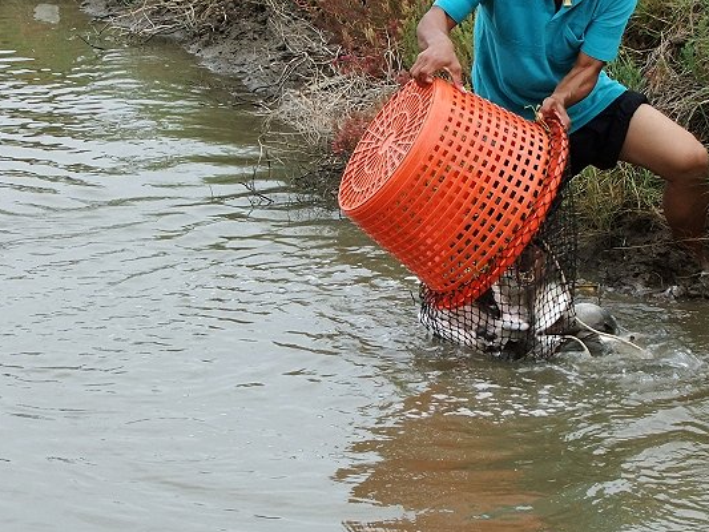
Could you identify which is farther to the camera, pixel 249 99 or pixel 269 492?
pixel 249 99

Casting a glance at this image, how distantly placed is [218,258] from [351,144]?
1083mm

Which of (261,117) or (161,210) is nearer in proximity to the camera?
(161,210)

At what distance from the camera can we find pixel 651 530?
393 centimetres

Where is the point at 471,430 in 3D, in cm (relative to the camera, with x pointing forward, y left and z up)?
(455, -36, -50)

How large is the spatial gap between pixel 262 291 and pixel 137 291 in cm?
46

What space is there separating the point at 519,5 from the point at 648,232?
144 cm

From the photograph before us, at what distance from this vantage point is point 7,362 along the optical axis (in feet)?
16.4

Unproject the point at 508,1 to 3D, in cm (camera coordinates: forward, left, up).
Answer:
(472, -49, 83)

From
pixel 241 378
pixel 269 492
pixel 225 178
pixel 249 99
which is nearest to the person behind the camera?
pixel 269 492

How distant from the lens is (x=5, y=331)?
525cm

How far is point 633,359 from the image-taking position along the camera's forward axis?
16.3 ft

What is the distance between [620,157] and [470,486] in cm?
142

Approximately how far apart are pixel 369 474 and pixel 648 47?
8.69 feet

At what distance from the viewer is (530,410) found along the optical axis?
4.65 metres

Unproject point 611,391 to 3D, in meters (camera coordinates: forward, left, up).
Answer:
(4.76, -0.82, -0.40)

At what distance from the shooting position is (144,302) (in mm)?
5512

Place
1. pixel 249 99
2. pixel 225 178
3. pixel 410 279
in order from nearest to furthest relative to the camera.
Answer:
pixel 410 279 < pixel 225 178 < pixel 249 99

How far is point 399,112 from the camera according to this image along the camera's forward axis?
4846mm

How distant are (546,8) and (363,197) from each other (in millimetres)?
834

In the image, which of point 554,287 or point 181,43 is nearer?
point 554,287

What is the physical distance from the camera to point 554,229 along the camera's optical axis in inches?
201

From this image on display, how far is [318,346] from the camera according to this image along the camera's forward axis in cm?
517
